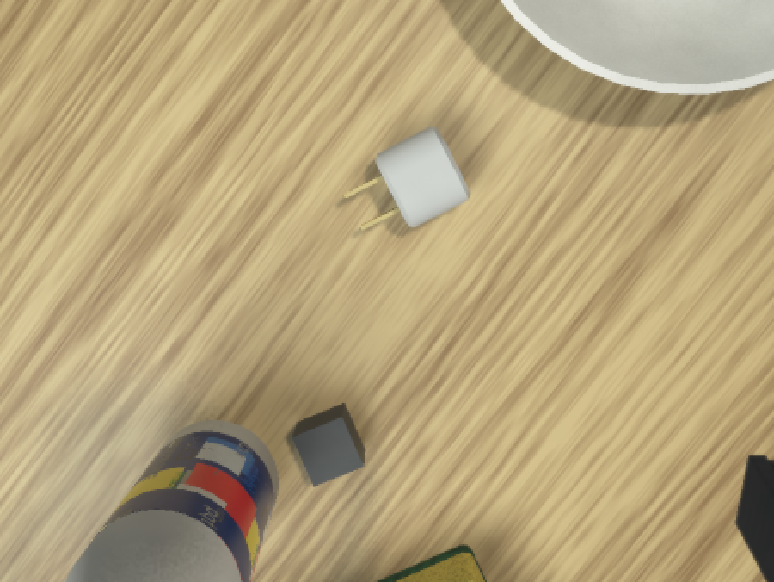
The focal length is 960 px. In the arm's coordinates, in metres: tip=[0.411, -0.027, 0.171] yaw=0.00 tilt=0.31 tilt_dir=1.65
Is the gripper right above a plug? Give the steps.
Plug: pixel (418, 178)
Where the gripper would land: (379, 256)
Error right in the picture ≈ 0.013 m
Error up in the picture ≈ 0.030 m
Picture right, in the arm's axes = (cos(yaw), sin(yaw)) = (cos(0.00), sin(0.00)) = (1.000, 0.000)
Picture up, in the arm's axes = (-sin(yaw), cos(yaw)) = (0.000, 1.000)
Move = error right × picture right + error up × picture up = 0.013 × (1.000, 0.000) + 0.030 × (0.000, 1.000) = (0.013, 0.030) m
Target = tip + move = (0.411, -0.027) + (0.013, 0.030) = (0.424, 0.003) m
Distance to move = √(0.013² + 0.030²) = 0.033 m
Lined up (within 0.02 m)? 0.033 ≥ 0.02, so no
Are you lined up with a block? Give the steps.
Block: pixel (329, 445)
Where the gripper would land: (379, 256)
Error right in the picture ≈ -0.016 m
Error up in the picture ≈ -0.066 m
Picture right, in the arm's axes = (cos(yaw), sin(yaw)) = (cos(0.00), sin(0.00)) = (1.000, 0.000)
Picture up, in the arm's axes = (-sin(yaw), cos(yaw)) = (0.000, 1.000)
Move = error right × picture right + error up × picture up = -0.016 × (1.000, 0.000) + (-0.066) × (0.000, 1.000) = (-0.016, -0.066) m
Target = tip + move = (0.411, -0.027) + (-0.016, -0.066) = (0.395, -0.093) m
Distance to move = √((-0.016)² + (-0.066)²) = 0.068 m
Lined up (within 0.02 m)? 0.068 ≥ 0.02, so no
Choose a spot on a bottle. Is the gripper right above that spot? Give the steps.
Bottle: pixel (179, 539)
Where the gripper would land: (379, 256)
Error right in the picture ≈ -0.051 m
Error up in the picture ≈ -0.065 m
Picture right, in the arm's axes = (cos(yaw), sin(yaw)) = (cos(0.00), sin(0.00)) = (1.000, 0.000)
Picture up, in the arm's axes = (-sin(yaw), cos(yaw)) = (0.000, 1.000)
Move = error right × picture right + error up × picture up = -0.051 × (1.000, 0.000) + (-0.065) × (0.000, 1.000) = (-0.051, -0.065) m
Target = tip + move = (0.411, -0.027) + (-0.051, -0.065) = (0.360, -0.092) m
Distance to move = √((-0.051)² + (-0.065)²) = 0.083 m
Lined up (within 0.02 m)? 0.083 ≥ 0.02, so no
